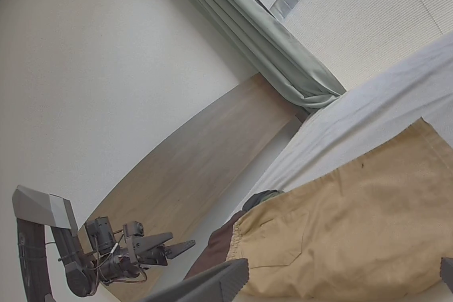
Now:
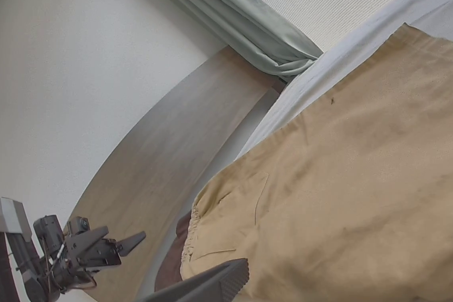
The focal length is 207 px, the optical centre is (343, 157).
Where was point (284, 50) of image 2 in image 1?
[310, 84]
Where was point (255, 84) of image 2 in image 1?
[280, 111]
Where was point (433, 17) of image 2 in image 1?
[444, 105]
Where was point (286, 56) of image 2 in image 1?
[311, 90]
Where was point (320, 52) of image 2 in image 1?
[343, 90]
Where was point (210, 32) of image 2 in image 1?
[243, 58]
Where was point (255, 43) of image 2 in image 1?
[285, 74]
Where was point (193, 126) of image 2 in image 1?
[222, 145]
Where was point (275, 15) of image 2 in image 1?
[306, 51]
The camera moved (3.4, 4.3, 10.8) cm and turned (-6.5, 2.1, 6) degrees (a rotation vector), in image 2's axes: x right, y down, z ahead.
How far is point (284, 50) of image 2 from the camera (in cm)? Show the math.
Same point in image 1: (310, 84)
Lens distortion: too large to triangulate
Depth ≈ 110.1 cm
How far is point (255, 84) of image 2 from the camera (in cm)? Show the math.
Same point in image 1: (280, 111)
Lens distortion: too large to triangulate
Depth ≈ 114.8 cm
